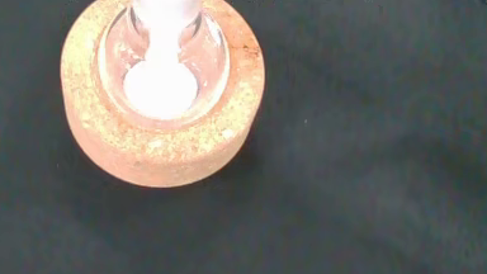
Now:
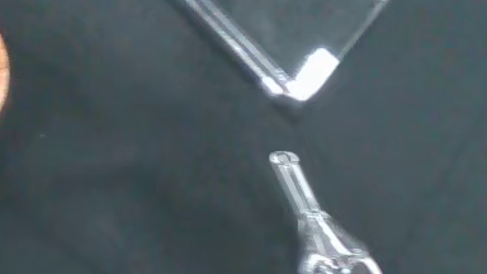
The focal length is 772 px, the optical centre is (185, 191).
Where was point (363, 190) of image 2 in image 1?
out of view
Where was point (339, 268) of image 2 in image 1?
out of view
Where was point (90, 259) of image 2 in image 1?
[386, 241]
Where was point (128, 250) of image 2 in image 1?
[426, 225]
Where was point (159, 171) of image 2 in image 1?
[439, 135]
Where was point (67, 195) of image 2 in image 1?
[345, 178]
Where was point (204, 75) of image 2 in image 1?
[466, 23]
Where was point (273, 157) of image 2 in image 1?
out of view
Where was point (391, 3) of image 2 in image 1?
out of view
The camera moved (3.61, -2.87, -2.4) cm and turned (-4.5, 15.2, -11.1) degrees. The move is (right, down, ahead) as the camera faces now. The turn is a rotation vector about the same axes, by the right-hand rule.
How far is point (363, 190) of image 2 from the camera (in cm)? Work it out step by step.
Match in image 1: out of view, so can't triangulate
Depth ≈ 41.9 cm
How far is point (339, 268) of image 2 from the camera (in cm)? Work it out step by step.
Match in image 1: out of view, so can't triangulate
Depth ≈ 38.5 cm
